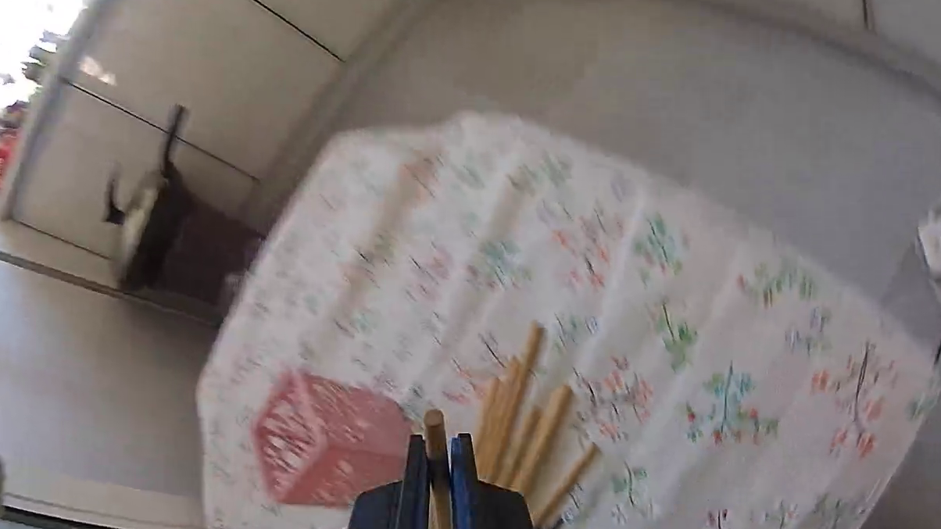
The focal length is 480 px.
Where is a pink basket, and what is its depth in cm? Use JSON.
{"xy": [329, 442], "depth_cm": 28.7}
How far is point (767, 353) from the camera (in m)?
0.22
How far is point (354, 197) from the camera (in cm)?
51.8
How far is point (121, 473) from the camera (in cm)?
68.3
